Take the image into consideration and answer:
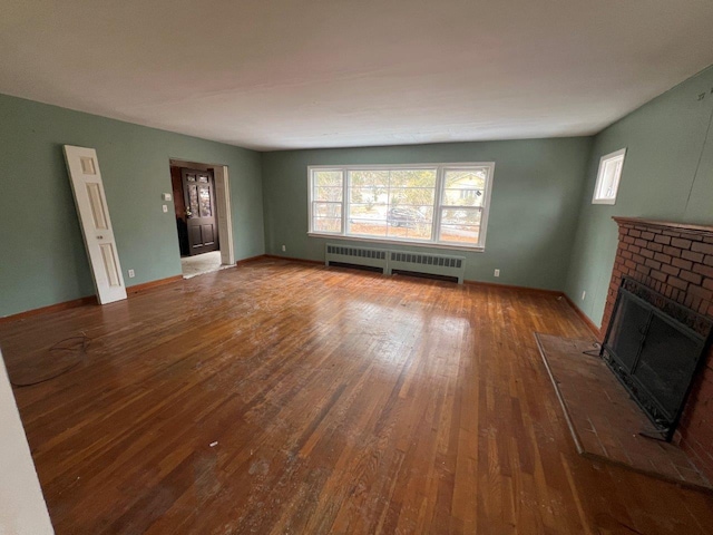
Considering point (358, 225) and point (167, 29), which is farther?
point (358, 225)

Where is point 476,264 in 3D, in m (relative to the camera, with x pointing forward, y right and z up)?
(5.11, 2.11, 0.05)

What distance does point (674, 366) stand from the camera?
1.89m

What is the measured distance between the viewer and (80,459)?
5.33 ft

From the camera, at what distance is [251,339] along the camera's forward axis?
3.02 metres

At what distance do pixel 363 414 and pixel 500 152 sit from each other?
14.7 feet

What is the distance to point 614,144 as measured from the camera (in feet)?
11.2

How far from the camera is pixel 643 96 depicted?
2.59 metres

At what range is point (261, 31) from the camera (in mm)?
1717

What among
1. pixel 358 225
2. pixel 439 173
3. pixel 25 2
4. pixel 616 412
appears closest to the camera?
pixel 25 2

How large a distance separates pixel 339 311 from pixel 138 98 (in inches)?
124

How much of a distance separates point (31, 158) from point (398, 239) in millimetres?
5067

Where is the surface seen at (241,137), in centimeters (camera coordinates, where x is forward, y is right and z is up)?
(482, -192, 216)

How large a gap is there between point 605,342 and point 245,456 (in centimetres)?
322

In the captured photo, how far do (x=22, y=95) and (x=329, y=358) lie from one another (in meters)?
4.09

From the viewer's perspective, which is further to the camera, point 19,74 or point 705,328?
point 19,74

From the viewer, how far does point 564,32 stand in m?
1.66

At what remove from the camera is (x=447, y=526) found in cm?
134

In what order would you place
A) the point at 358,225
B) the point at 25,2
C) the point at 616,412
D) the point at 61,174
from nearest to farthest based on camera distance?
the point at 25,2
the point at 616,412
the point at 61,174
the point at 358,225

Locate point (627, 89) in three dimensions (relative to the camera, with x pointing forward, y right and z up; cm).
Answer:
(245, 229, 150)

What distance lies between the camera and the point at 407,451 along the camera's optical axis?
5.67 ft

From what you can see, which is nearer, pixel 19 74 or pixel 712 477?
pixel 712 477

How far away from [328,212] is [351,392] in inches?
179
